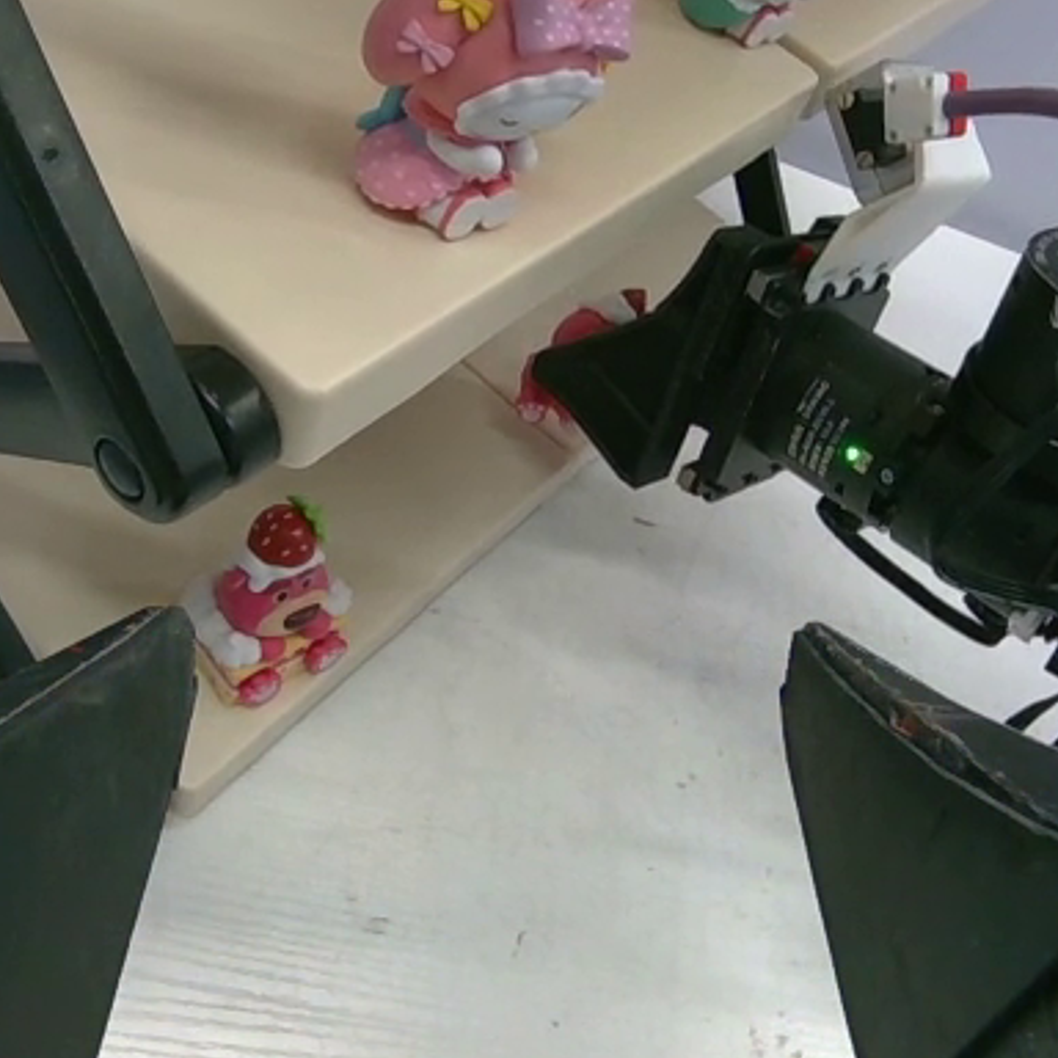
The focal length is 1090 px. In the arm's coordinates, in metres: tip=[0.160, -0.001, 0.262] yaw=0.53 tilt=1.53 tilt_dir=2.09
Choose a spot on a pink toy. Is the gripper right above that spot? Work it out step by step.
Pink toy: at (491, 42)
Spot straight below the gripper: (227, 1020)
Error right in the image ≈ -0.011 m (measured parallel to the ground, though from here the point appears right of the landing spot)
Error up in the image ≈ 0.107 m
Image right, in the arm's axes = (cos(yaw), sin(yaw)) = (cos(0.53), sin(0.53)) = (0.863, 0.506)
Image up, in the arm's axes = (-sin(yaw), cos(yaw)) = (-0.506, 0.863)
Move = error right × image right + error up × image up = -0.011 × (0.863, 0.506) + 0.107 × (-0.506, 0.863) = (-0.064, 0.087) m
New position = tip + move = (0.160, -0.001) + (-0.064, 0.087) = (0.096, 0.086) m
Distance to move = √((-0.064)² + 0.087²) = 0.108 m
Lined up (within 0.02 m)? 0.108 ≥ 0.02, so no
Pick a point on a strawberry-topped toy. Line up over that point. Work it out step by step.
Strawberry-topped toy: at (265, 613)
Spot straight below the gripper: (227, 1020)
Error right in the image ≈ -0.016 m (measured parallel to the ground, though from here the point appears right of the landing spot)
Error up in the image ≈ 0.109 m
Image right, in the arm's axes = (cos(yaw), sin(yaw)) = (cos(0.53), sin(0.53)) = (0.863, 0.506)
Image up, in the arm's axes = (-sin(yaw), cos(yaw)) = (-0.506, 0.863)
Move = error right × image right + error up × image up = -0.016 × (0.863, 0.506) + 0.109 × (-0.506, 0.863) = (-0.069, 0.086) m
New position = tip + move = (0.160, -0.001) + (-0.069, 0.086) = (0.091, 0.085) m
Distance to move = √((-0.069)² + 0.086²) = 0.110 m
Lined up before the move (within 0.02 m)? 0.110 ≥ 0.02, so no
